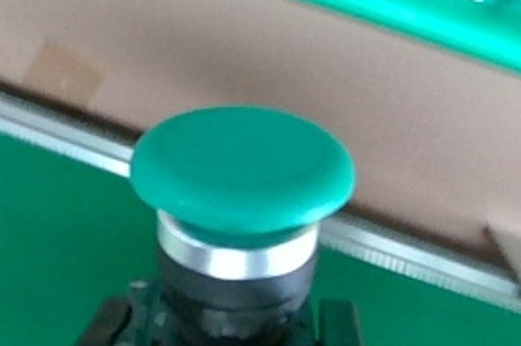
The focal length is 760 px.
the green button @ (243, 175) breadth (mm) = 42
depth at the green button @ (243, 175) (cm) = 13.8
